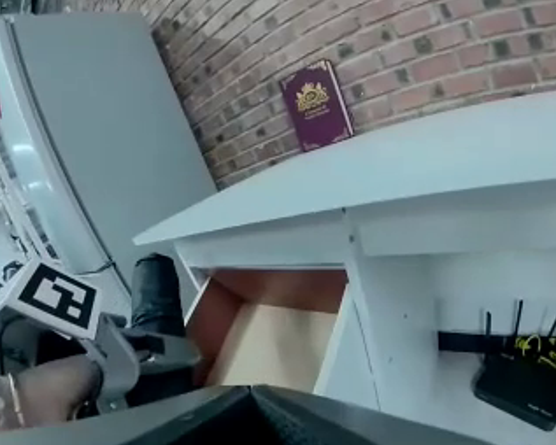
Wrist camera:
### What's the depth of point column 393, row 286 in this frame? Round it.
36 centimeters

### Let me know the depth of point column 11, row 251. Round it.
372 centimeters

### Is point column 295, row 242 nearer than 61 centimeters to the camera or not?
yes

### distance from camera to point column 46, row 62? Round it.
55 centimeters

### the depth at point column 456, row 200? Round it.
19 centimeters

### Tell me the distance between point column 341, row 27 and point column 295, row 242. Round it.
64 centimeters

